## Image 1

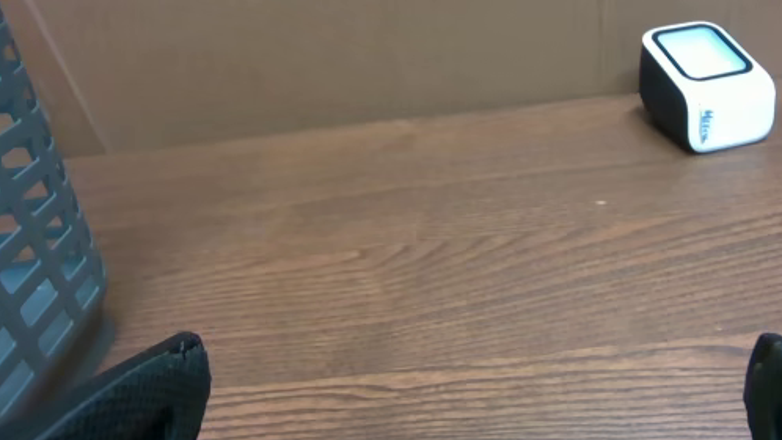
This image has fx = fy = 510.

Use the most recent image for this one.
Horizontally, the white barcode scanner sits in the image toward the right.
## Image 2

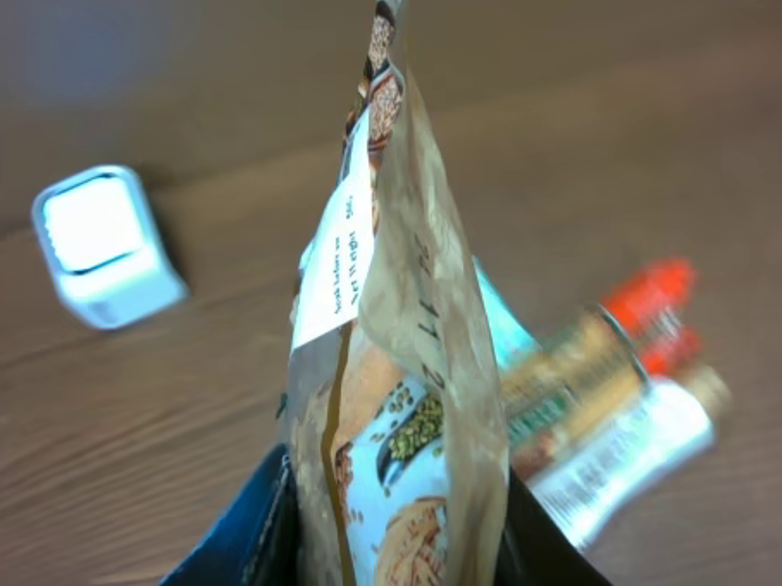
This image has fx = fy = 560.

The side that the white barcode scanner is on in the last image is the left.
